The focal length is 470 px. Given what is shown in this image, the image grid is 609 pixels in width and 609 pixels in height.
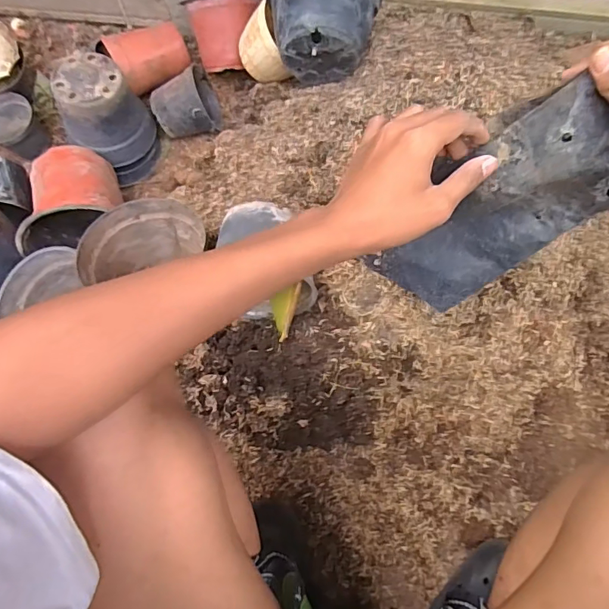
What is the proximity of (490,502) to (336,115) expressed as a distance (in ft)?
1.661

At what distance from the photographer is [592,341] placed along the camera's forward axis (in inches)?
23.61

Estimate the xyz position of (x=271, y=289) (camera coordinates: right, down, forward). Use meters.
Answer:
(-0.020, -0.009, 0.289)

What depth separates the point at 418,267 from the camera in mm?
433

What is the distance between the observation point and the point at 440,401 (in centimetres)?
53.6

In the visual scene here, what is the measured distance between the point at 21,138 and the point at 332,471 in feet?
2.015

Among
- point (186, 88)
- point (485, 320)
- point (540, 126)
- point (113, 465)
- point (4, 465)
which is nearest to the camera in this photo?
point (4, 465)

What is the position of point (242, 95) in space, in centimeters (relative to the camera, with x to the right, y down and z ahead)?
(-9.5, -32.6, 75.1)

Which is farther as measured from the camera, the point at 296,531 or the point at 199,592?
the point at 296,531

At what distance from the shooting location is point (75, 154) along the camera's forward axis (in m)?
0.612

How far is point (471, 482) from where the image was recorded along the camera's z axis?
1.824ft

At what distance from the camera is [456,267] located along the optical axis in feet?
1.408

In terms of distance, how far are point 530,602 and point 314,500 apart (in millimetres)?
298

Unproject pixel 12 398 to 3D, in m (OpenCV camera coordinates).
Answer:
(-0.134, 0.044, 0.221)

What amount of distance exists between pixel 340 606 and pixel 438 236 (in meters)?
0.430

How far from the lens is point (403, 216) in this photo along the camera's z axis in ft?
1.013

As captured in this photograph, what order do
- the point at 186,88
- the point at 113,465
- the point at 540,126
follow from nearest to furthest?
the point at 113,465
the point at 540,126
the point at 186,88

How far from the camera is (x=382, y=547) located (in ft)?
1.790

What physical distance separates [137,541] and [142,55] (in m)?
0.655

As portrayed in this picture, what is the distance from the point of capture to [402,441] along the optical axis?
0.546m

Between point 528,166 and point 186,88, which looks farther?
point 186,88

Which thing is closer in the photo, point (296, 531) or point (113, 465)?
point (113, 465)

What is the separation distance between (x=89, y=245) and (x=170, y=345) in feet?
1.146
